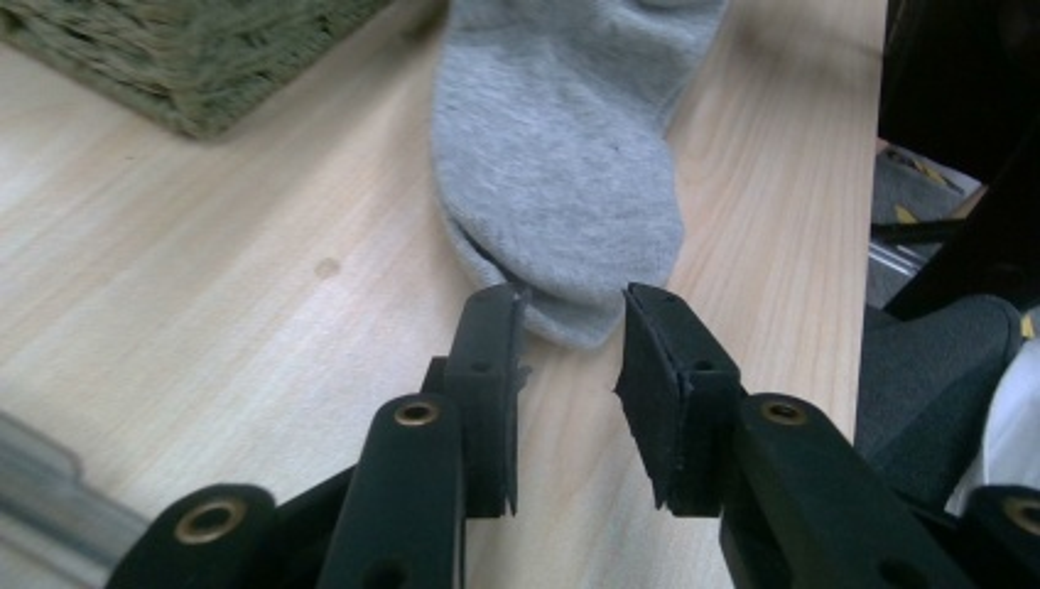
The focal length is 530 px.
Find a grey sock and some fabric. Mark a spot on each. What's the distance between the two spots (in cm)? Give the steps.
Grey sock: pixel (565, 74), depth ≈ 19.0 cm
Fabric: pixel (1006, 465), depth ≈ 21.3 cm
Offset across the image ≈ 23.3 cm
Depth offset = 21.3 - 19.0 = 2.3 cm
Straight-line distance = √(offset across the image² + depth offset²) = √(23.3² + 2.3²) = 23.4 cm
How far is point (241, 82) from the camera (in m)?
0.148
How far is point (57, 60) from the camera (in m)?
0.145
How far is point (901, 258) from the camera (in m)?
1.214
